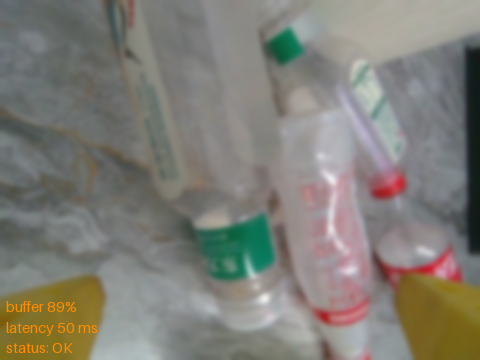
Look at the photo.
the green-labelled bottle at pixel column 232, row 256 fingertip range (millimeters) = 50
